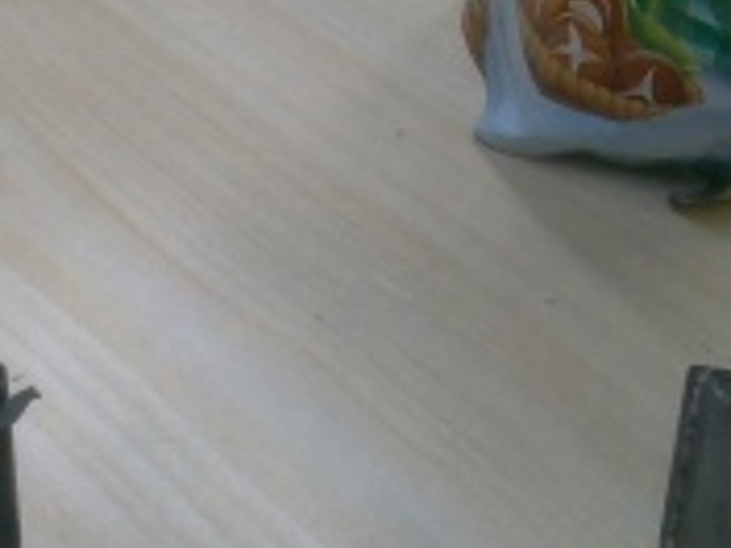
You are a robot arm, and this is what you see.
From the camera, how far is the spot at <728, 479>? 8.9 centimeters
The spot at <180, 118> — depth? 17.6 centimeters
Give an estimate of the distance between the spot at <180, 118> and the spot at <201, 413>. 6.5 centimeters
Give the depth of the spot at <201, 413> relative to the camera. 13.8 centimeters
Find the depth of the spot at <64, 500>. 12.6 centimeters
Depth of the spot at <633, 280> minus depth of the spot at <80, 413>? 3.1 centimeters
